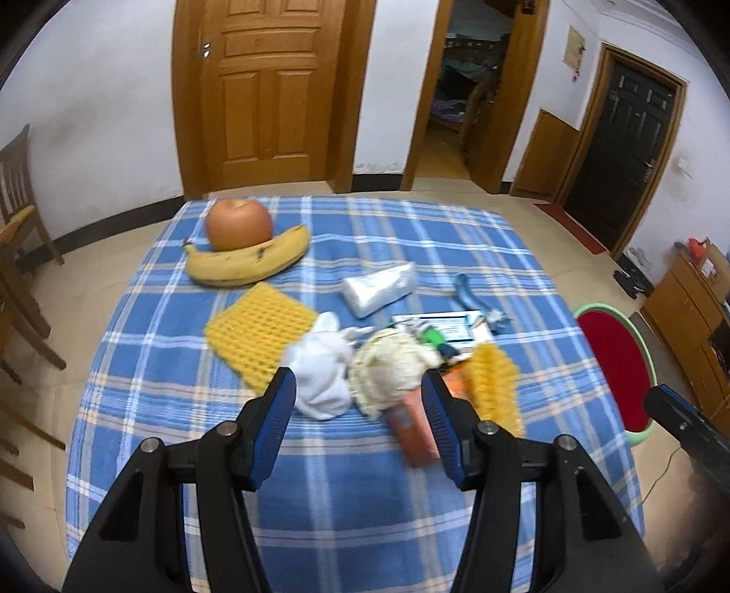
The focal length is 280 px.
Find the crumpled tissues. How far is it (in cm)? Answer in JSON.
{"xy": [361, 365], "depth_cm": 18.0}
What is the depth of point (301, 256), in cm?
29.2
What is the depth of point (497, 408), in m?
0.14
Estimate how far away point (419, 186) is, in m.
1.89
